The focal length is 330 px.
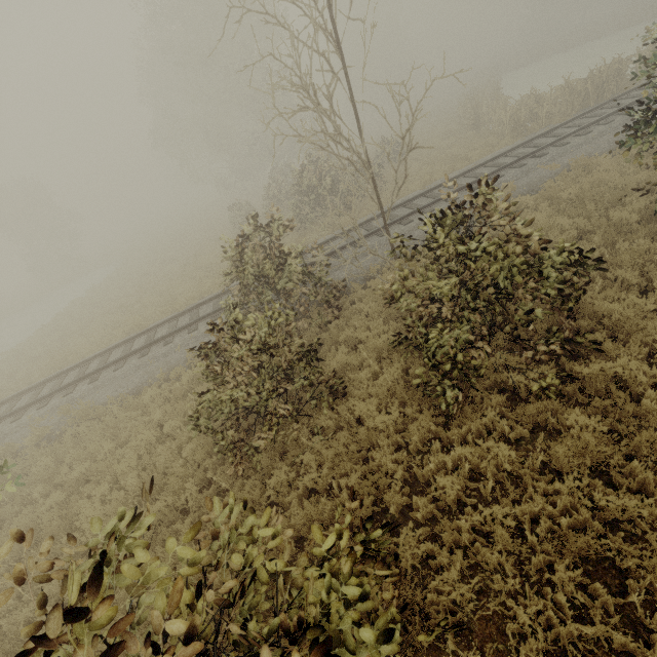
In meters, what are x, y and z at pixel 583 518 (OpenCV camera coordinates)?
(3.23, 2.41, 4.16)

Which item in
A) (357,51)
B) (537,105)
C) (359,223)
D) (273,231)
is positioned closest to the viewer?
(273,231)

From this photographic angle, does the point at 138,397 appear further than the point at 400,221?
No

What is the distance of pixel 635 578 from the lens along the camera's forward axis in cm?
373

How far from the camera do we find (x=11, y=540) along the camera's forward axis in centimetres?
255

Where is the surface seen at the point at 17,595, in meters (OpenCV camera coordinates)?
(-6.14, 5.29, 6.50)

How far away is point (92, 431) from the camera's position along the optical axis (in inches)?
387

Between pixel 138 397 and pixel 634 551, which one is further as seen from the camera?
pixel 138 397

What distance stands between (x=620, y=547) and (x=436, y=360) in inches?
118

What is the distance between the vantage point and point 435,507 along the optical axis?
5.07 metres

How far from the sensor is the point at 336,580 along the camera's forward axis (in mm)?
2520

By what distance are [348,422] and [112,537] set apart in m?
4.97

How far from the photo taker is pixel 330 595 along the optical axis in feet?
8.20

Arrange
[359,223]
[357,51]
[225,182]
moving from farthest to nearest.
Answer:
[357,51] → [225,182] → [359,223]

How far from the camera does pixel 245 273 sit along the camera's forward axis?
834 centimetres

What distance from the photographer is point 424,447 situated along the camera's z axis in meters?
5.98
